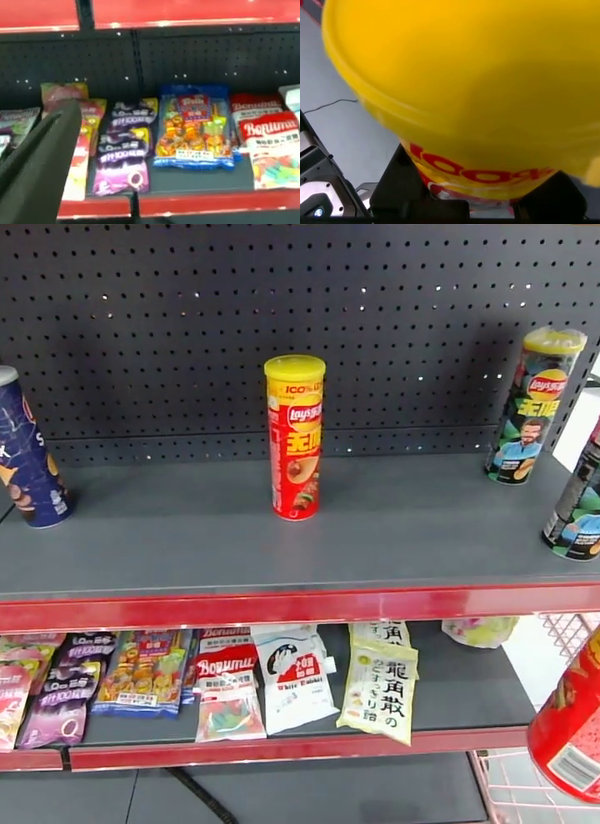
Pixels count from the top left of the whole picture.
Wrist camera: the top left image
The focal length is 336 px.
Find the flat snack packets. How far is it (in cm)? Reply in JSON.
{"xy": [198, 132], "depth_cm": 69.7}
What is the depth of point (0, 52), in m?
0.73
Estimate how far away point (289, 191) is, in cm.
64.0
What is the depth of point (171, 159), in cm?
65.2
